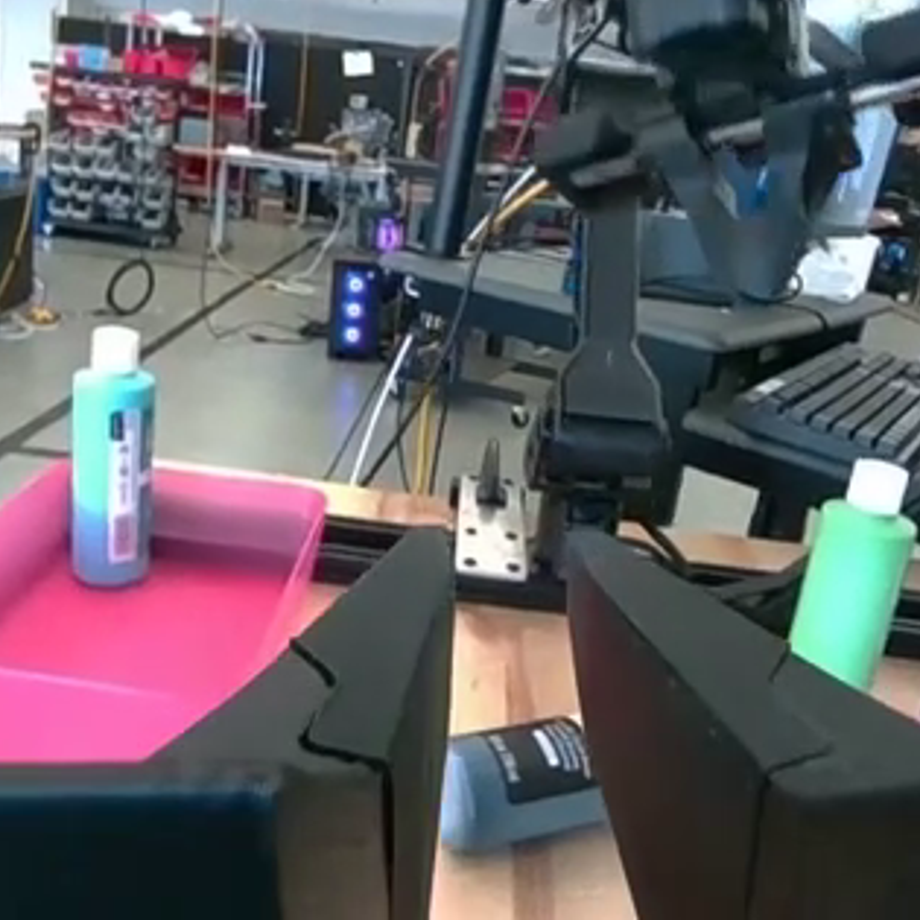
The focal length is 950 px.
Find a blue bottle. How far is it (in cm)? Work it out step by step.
Pixel: (518, 772)
Edge pixels: (500, 729), (527, 840)
Size in the image = √((527 − 500)² + (840 − 729)²) = 114 px
Physical size ≈ 4.8 cm
Distance from the camera = focal length × physical size / size in the image = 950 × 4.8 / 114 = 40.0 cm
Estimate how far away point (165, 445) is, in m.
3.076
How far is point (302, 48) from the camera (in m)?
4.958
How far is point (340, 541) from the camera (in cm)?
69.5
